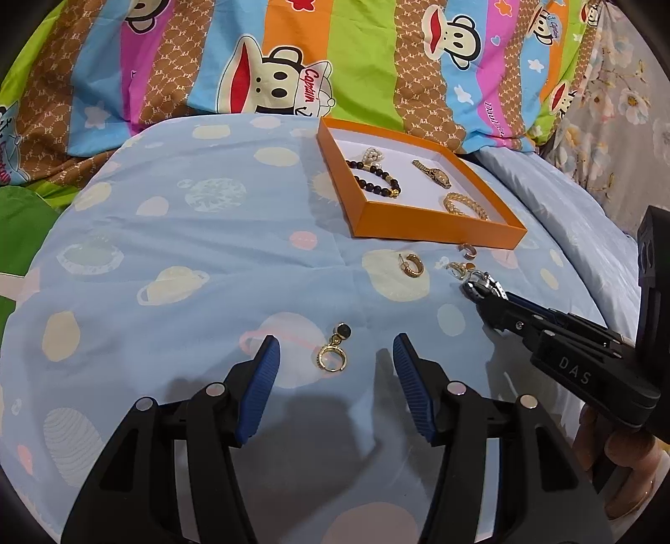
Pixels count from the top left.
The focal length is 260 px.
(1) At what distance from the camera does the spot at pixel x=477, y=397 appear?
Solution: 68 millimeters
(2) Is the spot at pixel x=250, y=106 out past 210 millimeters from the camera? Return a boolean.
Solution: true
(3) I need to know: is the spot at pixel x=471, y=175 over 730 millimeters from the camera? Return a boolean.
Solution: false
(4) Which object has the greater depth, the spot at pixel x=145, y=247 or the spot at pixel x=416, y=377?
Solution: the spot at pixel x=145, y=247
